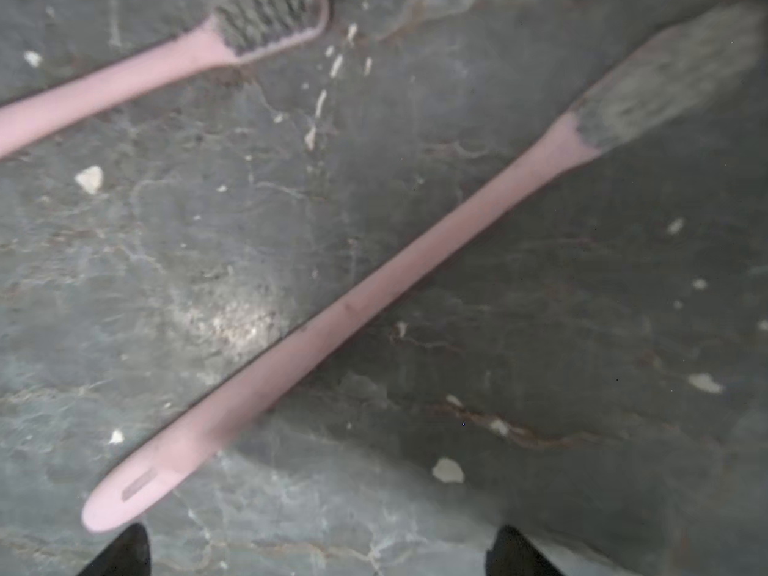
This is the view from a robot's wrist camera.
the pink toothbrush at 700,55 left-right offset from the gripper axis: right 6.1 centimetres
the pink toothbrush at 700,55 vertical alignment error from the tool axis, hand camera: up 9.3 centimetres
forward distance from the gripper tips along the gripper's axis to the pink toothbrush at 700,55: 1.6 centimetres
